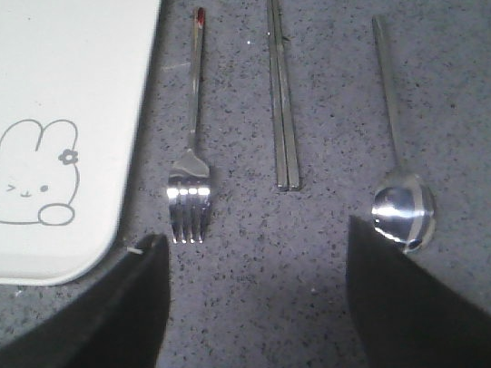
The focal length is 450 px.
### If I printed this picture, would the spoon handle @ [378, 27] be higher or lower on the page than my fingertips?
In the picture, the spoon handle @ [378, 27] appears higher than the fingertips.

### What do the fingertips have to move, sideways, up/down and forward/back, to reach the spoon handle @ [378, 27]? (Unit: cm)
Move 9.1 centimeters to the right, 3.3 centimeters up and 25.1 centimeters forward.

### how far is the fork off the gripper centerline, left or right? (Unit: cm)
Roughly 4.2 centimeters to the left.

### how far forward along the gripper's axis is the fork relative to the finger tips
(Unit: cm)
I'd say 14.8 centimeters.

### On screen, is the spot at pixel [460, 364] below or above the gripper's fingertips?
The spot at pixel [460, 364] appears below the gripper's fingertips in the photo.

